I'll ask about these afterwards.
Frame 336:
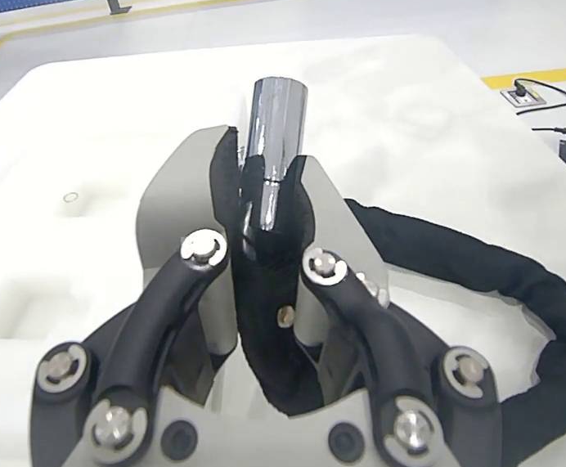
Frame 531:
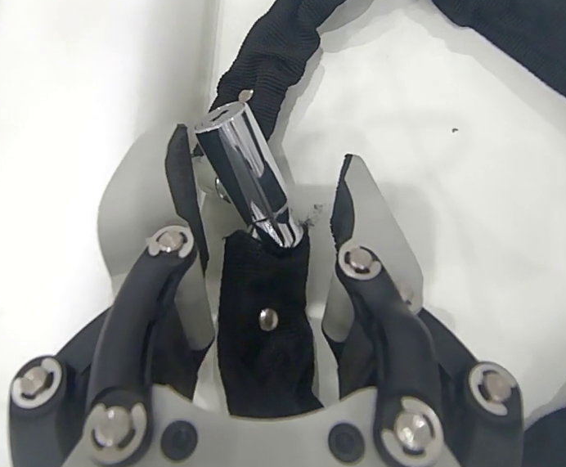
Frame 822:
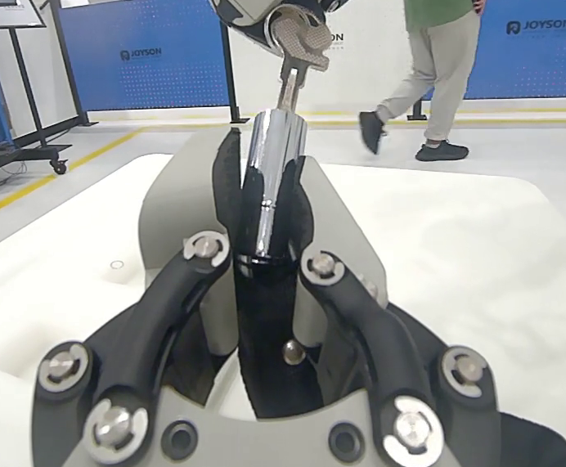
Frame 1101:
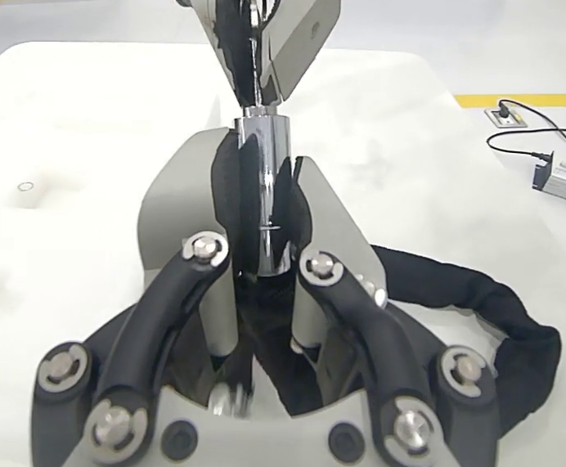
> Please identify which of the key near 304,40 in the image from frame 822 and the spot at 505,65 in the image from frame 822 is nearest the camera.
Pretty sure it's the key near 304,40 in the image from frame 822.
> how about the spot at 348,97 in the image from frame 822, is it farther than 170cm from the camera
yep
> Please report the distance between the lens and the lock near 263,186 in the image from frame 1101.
Its depth is about 12.1cm.
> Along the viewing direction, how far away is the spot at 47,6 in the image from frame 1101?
About 233.0cm from the camera.
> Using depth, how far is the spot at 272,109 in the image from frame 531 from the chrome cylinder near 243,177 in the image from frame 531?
The distance is about 4.2cm.
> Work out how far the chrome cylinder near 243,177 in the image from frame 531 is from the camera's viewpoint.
Depth: 11.6cm.
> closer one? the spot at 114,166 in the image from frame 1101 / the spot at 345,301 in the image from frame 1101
That's the spot at 345,301 in the image from frame 1101.
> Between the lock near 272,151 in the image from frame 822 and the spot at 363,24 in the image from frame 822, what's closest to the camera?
The lock near 272,151 in the image from frame 822 is closest.
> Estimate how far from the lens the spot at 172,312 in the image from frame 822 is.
Close to 8.1cm.
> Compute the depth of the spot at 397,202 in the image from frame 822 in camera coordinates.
I'd say 49.0cm.
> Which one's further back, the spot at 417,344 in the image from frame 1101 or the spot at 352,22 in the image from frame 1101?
I think the spot at 352,22 in the image from frame 1101.
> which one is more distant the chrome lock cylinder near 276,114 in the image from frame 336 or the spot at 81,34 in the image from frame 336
the spot at 81,34 in the image from frame 336
